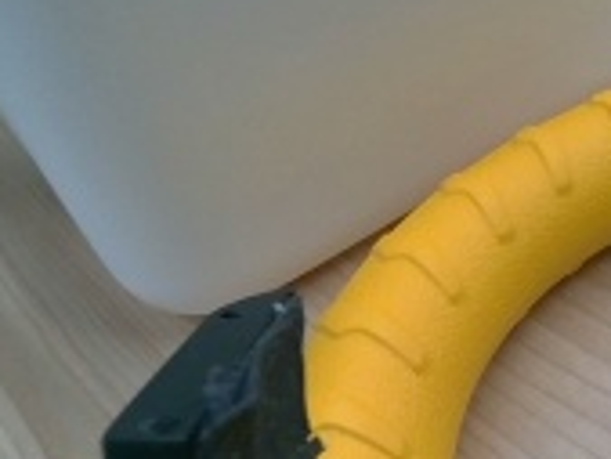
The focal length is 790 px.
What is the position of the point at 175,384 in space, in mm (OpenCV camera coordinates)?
(-12, 15, 81)

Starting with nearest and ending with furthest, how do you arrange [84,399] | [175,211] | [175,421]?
[175,421] < [175,211] < [84,399]

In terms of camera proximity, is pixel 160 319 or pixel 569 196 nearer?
pixel 569 196

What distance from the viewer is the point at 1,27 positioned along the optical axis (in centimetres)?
18.9

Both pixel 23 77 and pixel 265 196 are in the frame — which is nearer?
pixel 23 77

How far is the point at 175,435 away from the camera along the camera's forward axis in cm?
7.1

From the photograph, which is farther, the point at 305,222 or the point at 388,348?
the point at 305,222

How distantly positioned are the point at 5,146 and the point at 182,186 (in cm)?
19.8

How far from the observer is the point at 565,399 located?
19.1cm

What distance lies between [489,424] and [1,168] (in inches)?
10.11

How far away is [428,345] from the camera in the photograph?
17.2 cm

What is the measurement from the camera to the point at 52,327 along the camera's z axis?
27.5 cm

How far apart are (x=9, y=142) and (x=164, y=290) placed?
181mm

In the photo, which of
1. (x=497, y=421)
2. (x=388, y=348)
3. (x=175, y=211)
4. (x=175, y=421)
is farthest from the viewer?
(x=175, y=211)

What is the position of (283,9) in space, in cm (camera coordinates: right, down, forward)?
(-0.4, -5.3, 20.2)

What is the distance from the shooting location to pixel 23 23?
187 mm

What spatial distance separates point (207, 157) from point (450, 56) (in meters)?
0.076

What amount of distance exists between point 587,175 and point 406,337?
0.072 metres

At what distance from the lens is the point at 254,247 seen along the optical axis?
0.232 meters

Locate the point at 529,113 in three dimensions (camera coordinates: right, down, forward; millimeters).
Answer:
(75, -39, 258)

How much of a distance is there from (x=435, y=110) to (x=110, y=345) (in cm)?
12.4

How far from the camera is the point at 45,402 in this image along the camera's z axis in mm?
248

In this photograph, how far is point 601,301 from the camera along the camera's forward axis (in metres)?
0.212
